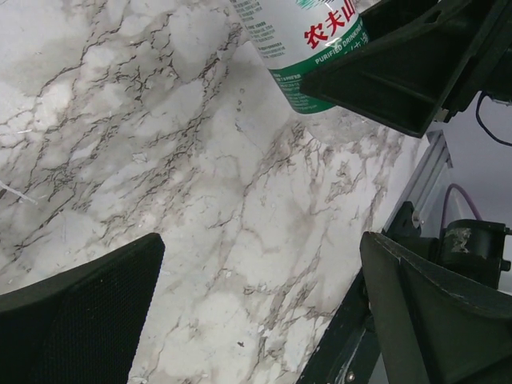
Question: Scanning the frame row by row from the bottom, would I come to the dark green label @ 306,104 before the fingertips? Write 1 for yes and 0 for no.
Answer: 0.

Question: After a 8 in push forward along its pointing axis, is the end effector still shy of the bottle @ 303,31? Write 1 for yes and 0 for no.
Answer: 0

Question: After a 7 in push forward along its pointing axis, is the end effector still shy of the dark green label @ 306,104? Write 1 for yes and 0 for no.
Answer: 0

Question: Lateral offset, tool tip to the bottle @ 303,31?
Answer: The side-to-side move that centers the gripper on the bottle @ 303,31 is 23 mm to the right.

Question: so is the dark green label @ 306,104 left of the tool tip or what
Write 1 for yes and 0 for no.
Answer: 0

